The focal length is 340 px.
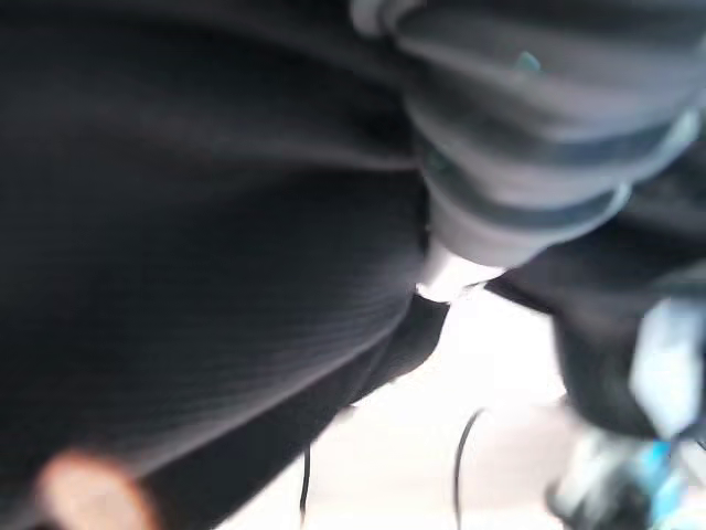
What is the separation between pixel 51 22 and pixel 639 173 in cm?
11.7

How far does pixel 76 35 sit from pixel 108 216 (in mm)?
35

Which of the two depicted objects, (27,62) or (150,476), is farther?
(150,476)

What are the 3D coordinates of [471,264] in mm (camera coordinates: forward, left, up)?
(112, -36, 7)

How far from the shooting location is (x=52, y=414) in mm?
67

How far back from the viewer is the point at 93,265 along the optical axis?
77 mm

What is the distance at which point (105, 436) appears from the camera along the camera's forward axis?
73 millimetres

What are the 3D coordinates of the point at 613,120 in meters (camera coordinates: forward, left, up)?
(0.061, -0.044, 0.029)

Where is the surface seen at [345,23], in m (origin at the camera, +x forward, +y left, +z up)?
(0.073, 0.003, 0.055)

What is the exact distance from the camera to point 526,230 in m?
0.083

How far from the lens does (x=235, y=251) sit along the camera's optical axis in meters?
0.086

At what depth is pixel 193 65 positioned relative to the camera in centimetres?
7.6

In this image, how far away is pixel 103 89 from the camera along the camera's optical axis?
0.069 m

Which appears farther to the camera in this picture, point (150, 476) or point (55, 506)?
point (150, 476)

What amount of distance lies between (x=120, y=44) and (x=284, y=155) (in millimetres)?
37

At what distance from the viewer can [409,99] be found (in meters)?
0.079

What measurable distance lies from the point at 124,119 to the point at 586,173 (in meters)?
0.096

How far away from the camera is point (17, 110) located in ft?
0.206

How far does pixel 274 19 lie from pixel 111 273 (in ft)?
0.222
